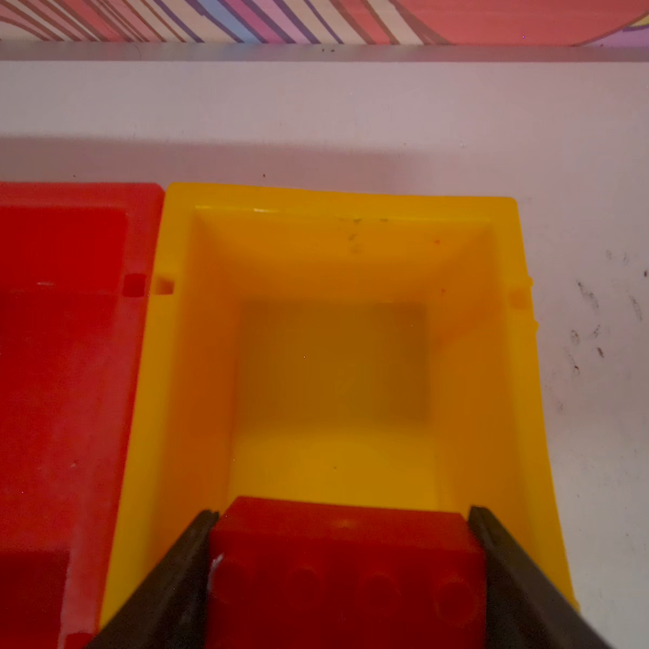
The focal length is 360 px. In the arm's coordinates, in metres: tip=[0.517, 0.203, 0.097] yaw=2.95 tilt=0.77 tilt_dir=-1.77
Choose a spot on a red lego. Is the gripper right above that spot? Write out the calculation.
Red lego: at (345, 566)
Spot straight below the gripper: (330, 530)
Error right in the picture ≈ 0.004 m
Error up in the picture ≈ -0.002 m
Picture right, in the arm's axes = (cos(yaw), sin(yaw)) = (cos(2.95), sin(2.95)) = (-0.982, 0.190)
Picture up, in the arm's axes = (-sin(yaw), cos(yaw)) = (-0.190, -0.982)
Move = error right × picture right + error up × picture up = 0.004 × (-0.982, 0.190) + (-0.002) × (-0.190, -0.982) = (-0.004, 0.003) m
Goal = tip + move = (0.517, 0.203) + (-0.004, 0.003) = (0.513, 0.206) m
Distance to move = √((-0.004)² + 0.003²) = 0.005 m
Lined up (within 0.02 m)? 0.005 < 0.02, so yes
